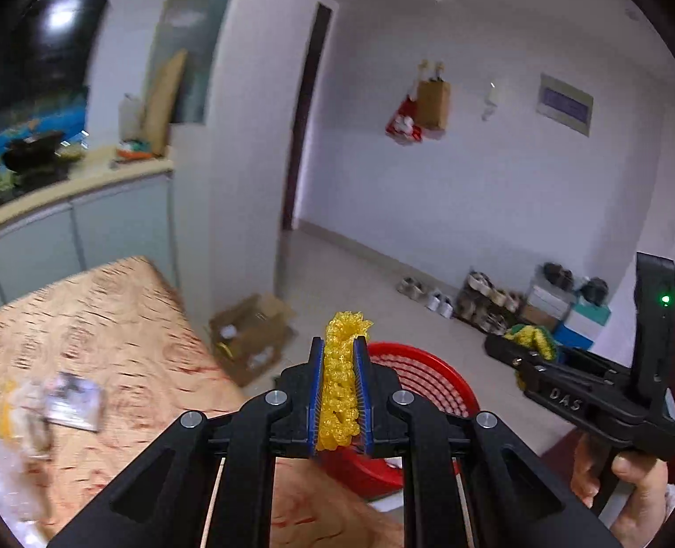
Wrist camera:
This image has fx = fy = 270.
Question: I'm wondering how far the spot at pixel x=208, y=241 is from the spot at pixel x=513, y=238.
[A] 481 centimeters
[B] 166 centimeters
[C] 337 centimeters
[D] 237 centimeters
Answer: B

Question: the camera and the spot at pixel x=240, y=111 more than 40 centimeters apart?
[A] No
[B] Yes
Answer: B

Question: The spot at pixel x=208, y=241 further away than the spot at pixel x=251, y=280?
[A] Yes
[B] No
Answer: B

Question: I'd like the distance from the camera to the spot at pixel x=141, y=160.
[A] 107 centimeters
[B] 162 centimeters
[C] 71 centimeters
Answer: C

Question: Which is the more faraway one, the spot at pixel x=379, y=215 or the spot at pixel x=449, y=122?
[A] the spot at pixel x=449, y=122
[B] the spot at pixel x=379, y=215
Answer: B

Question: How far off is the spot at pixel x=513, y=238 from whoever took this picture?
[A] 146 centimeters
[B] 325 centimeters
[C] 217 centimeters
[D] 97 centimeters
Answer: A

